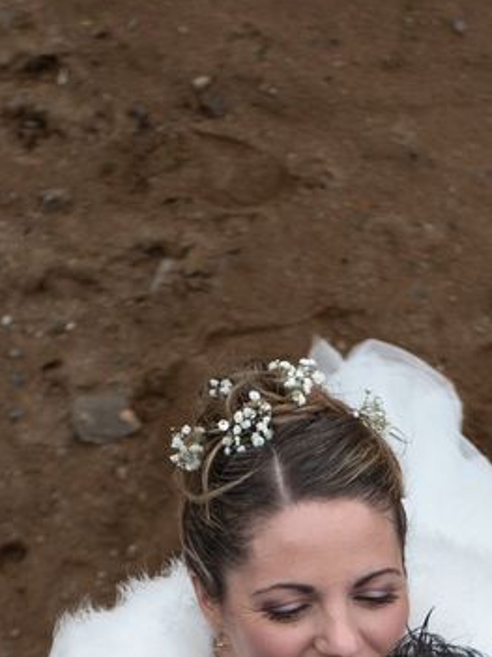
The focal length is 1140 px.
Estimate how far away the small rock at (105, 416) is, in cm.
351.0
